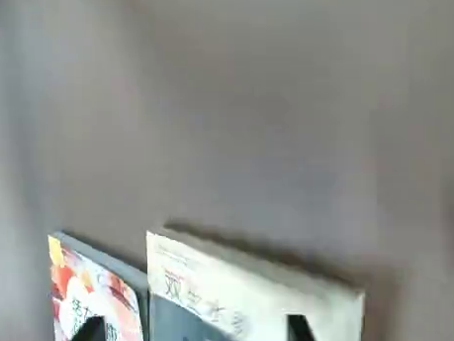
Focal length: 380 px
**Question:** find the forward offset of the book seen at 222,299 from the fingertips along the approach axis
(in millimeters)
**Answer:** 90 mm.

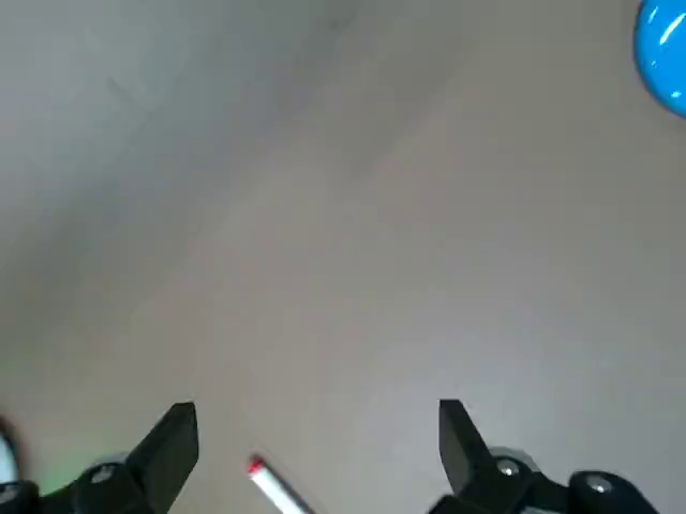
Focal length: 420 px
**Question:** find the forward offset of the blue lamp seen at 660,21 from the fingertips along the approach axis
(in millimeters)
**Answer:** 179 mm.

